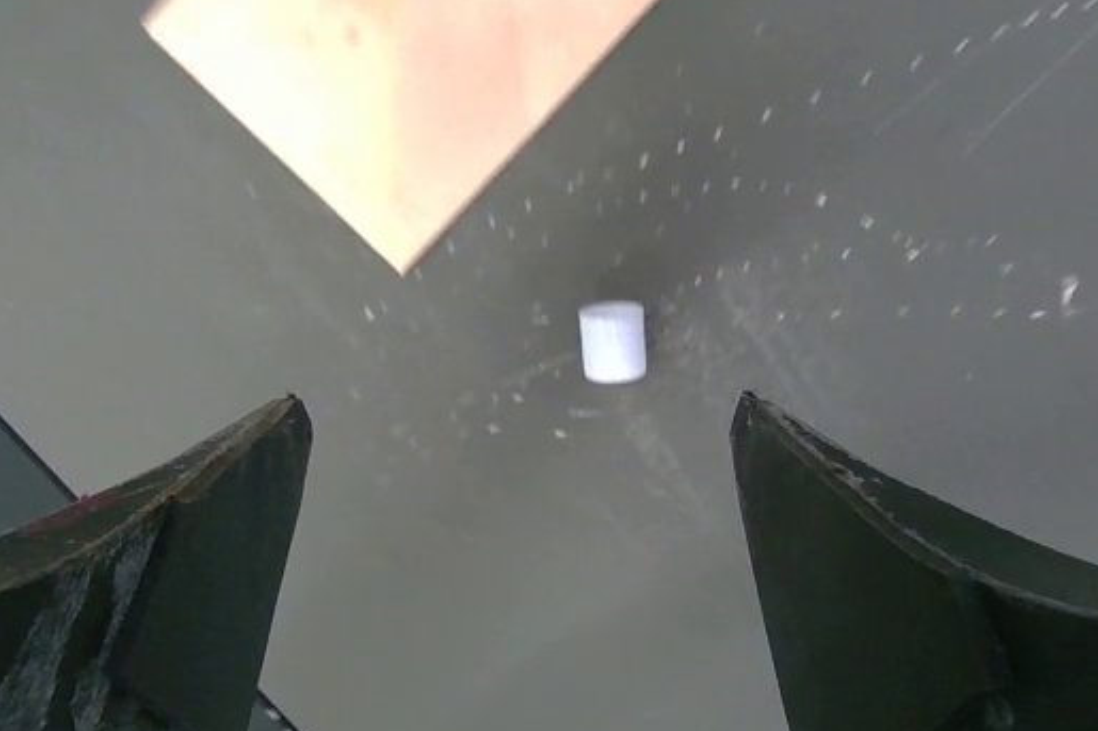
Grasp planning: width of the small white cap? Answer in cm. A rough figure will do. The small white cap: about 2 centimeters.
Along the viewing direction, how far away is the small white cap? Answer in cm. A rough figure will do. That's 26 centimeters.
